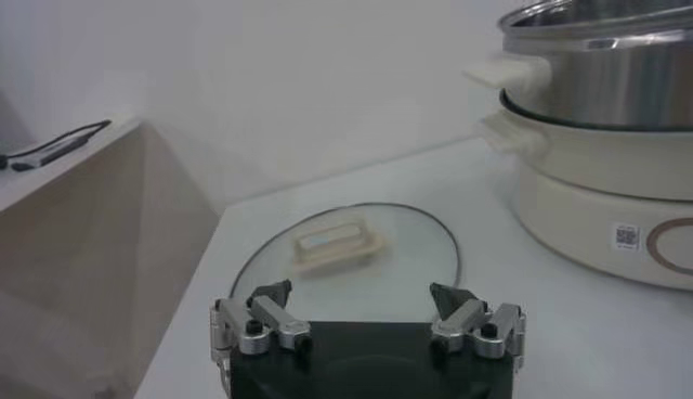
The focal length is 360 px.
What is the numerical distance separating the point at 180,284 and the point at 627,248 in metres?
0.788

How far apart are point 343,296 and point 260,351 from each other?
0.256 meters

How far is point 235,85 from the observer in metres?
0.596

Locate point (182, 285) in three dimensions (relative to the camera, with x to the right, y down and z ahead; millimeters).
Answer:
(-366, 186, 782)

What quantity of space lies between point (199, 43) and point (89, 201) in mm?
382

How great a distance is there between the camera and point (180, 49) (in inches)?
22.35

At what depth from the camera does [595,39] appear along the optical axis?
236mm

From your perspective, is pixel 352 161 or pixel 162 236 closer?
pixel 352 161

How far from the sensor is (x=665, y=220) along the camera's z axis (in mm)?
266

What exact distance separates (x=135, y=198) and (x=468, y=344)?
71.0 cm

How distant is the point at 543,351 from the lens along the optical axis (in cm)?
28.3

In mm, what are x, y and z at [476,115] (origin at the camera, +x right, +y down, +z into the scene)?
(230, -153, 635)

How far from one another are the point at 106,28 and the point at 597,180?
0.684 meters

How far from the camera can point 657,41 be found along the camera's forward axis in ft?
0.703

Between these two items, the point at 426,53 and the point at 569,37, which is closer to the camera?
the point at 569,37

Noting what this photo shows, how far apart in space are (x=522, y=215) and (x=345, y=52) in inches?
14.62

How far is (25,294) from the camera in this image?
30.44 inches

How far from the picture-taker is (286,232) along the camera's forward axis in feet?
1.753

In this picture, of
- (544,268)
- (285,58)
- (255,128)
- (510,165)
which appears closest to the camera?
(544,268)

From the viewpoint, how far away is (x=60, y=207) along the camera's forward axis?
2.244ft

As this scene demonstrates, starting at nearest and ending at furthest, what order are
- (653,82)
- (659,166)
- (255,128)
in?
(653,82)
(659,166)
(255,128)

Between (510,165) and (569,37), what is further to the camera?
(510,165)

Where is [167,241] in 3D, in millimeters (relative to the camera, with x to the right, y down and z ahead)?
(-373, 83, 731)
